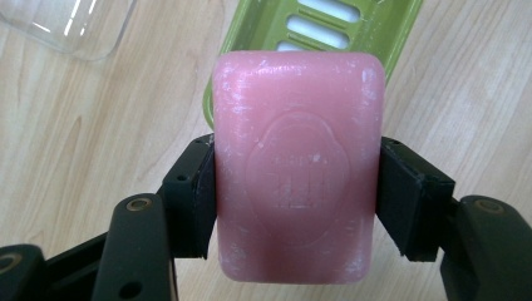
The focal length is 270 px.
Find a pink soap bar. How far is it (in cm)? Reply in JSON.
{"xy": [297, 99], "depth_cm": 7.1}
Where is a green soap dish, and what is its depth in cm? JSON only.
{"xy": [320, 25], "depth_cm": 17.1}
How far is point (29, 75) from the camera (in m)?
0.196
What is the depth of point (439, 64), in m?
0.178
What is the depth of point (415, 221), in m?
0.067
